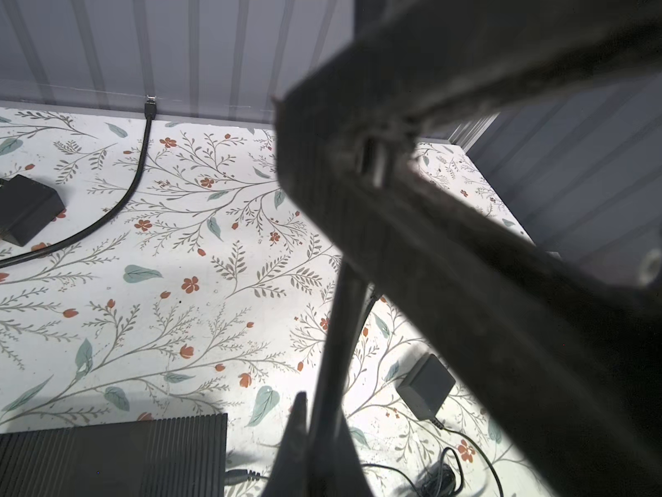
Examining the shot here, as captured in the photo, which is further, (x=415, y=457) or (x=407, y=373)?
(x=407, y=373)

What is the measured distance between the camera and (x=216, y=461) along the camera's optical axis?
0.613ft

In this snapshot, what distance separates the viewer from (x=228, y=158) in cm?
37.4

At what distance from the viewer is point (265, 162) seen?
1.307 feet

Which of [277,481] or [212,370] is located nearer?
[277,481]

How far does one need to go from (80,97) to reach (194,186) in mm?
196

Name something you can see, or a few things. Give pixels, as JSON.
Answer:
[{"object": "dark cable", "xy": [366, 313]}]

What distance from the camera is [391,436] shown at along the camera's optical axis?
267 mm

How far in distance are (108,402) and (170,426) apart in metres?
0.06

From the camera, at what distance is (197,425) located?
0.19 metres

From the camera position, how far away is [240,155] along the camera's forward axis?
1.263 feet

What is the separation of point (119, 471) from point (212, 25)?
0.43 m

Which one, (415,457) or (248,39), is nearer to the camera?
(415,457)

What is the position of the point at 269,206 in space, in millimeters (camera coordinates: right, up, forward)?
(-81, 51, 358)

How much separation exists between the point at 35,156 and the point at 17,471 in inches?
10.77

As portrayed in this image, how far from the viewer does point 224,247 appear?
0.30m

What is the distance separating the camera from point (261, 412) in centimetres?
23.5

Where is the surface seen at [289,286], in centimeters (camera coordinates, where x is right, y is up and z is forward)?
(-4.7, -3.9, 30.7)
